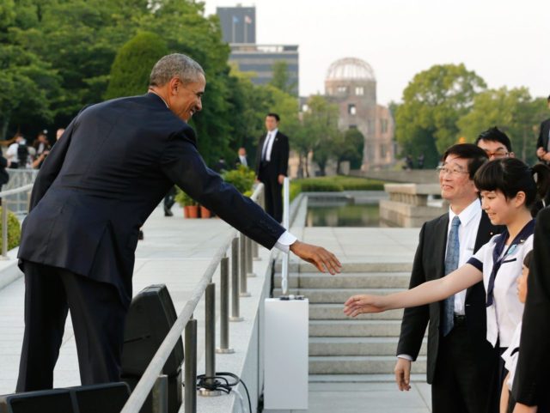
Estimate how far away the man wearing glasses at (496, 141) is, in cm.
639.1
